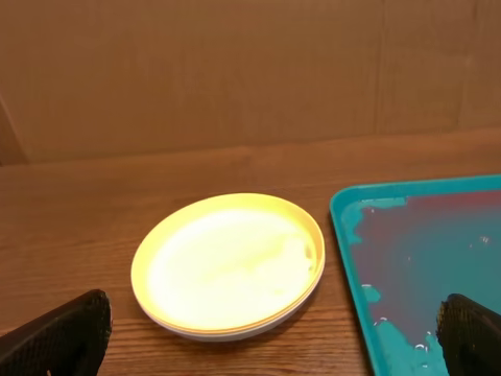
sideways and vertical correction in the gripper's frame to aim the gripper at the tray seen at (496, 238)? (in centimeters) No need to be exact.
right by 23 centimeters, down by 13 centimeters

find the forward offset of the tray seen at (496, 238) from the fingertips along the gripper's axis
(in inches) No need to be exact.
about 9 inches

